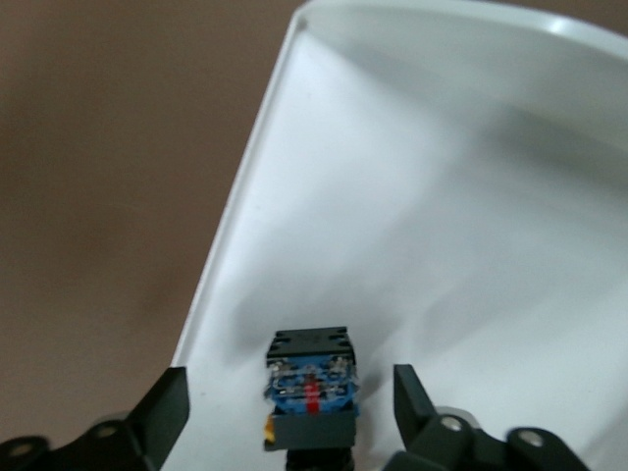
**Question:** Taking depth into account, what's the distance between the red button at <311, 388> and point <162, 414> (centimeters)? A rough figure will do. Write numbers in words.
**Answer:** Seven centimetres

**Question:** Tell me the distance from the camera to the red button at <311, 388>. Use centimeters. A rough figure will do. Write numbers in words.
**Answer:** Seventeen centimetres

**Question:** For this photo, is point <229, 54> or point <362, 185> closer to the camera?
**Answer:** Point <362, 185>

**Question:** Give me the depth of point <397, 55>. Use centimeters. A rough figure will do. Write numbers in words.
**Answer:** Nineteen centimetres

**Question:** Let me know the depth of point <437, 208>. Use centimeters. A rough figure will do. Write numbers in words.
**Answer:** Twenty-one centimetres

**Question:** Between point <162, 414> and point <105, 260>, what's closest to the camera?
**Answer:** Point <162, 414>

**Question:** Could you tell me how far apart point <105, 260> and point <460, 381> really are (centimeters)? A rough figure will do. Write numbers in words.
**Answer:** Twenty-eight centimetres

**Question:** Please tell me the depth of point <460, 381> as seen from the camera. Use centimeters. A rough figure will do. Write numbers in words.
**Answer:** Twenty-one centimetres

